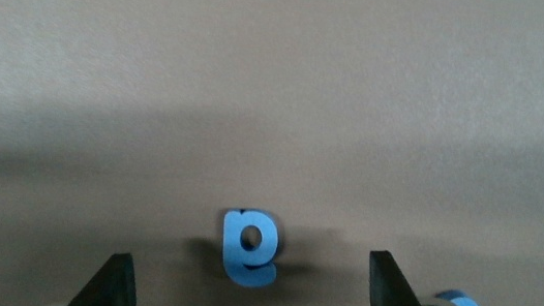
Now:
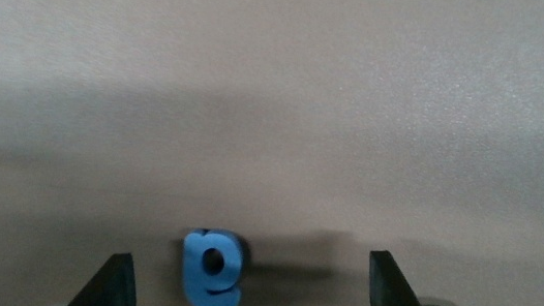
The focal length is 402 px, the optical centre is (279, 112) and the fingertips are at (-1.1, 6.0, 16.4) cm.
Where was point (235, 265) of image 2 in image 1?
[272, 241]
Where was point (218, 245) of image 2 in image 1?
[257, 222]
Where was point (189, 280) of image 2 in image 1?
[228, 255]
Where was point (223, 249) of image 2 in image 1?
[261, 226]
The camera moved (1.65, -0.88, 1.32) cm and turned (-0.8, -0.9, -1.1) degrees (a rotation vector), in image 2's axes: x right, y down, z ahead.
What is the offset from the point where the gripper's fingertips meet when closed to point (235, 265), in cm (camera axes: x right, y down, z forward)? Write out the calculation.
Same point in image 1: (272, 241)
Lens distortion: small
Without the rotation = (272, 241) rotated by (0.8, 0.9, 1.1) degrees = (276, 235)
Shift in x = 276 - 235 = 41 px
Pixels from centre = 276 - 279 = -3 px
Depth = (focal length × move right - pixels from centre × move ahead) / shift = (402 × 1.65 - (-3) × 1.32) / 41 = (663.3 - (-3.96)) / 41 = 667.26 / 41 = 16.3 cm
Right of the camera = (x - centre x) × depth / focal length = (235 - 279) × 16.3 / 402 = -1.8 cm
Down from the camera = (y - centre y) × depth / focal length = (265 - 112) × 16.3 / 402 = 6.2 cm
Offset = (right, down, depth) - fingertips = (-1.8, 6.2, 16.3) - (-1.1, 6.0, 16.4) = (-0.7, 0.2, -0.1) cm
Between the fingers? yes
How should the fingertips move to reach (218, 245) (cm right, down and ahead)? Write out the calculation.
Same point in image 1: (257, 222)
Lens distortion: small
Without the rotation = (257, 222) rotated by (0.8, 0.9, 1.1) degrees = (261, 216)
Shift in x = 261 - 218 = 43 px
Pixels from centre = 261 - 279 = -18 px
Depth = (focal length × move right - pixels from centre × move ahead) / shift = (402 × 1.65 - (-18) × 1.32) / 43 = (663.3 - (-23.76)) / 43 = 687.06 / 43 = 16.0 cm
Right of the camera = (x - centre x) × depth / focal length = (218 - 279) × 16.0 / 402 = -2.4 cm
Down from the camera = (y - centre y) × depth / focal length = (245 - 112) × 16.0 / 402 = 5.3 cm
Offset = (right, down, depth) - fingertips = (-2.4, 5.3, 16.0) - (-1.1, 6.0, 16.4) = (-1.3, -0.7, -0.4) cm
Between the fingers? yes
